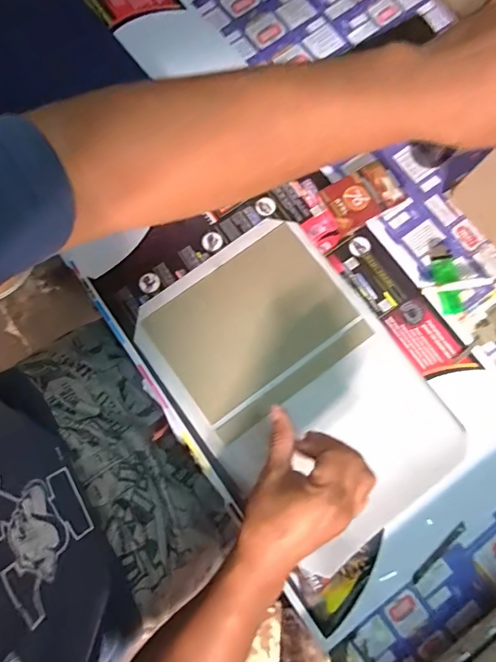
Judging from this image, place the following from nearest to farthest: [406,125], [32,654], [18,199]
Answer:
1. [18,199]
2. [406,125]
3. [32,654]

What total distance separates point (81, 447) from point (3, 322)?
3.197ft

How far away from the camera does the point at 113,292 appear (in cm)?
51.9

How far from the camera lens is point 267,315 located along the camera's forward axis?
0.509 metres

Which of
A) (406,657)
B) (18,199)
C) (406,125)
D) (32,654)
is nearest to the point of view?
(18,199)

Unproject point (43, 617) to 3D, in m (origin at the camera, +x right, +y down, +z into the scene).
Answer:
(-0.147, 0.206, 0.320)

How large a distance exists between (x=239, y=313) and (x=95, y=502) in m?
0.259

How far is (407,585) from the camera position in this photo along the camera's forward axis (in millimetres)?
456

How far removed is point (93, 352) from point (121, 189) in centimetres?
33.4

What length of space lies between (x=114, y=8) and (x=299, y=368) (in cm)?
55.8

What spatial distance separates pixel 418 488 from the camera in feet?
1.550

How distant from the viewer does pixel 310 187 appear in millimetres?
539

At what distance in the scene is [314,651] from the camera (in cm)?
44.3

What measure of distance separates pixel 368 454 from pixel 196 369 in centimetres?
21.2

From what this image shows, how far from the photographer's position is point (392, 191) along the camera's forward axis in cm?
51.4

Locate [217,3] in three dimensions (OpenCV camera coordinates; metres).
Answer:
(-0.041, -0.444, 0.584)

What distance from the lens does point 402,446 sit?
18.96 inches

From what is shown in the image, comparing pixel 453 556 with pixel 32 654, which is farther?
pixel 453 556

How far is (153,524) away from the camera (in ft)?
1.616

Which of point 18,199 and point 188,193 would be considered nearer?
point 18,199

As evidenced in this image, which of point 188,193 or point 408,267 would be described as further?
point 408,267

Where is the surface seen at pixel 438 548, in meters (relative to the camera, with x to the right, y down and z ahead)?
(0.199, 0.227, 0.464)

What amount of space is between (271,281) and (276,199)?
0.353ft
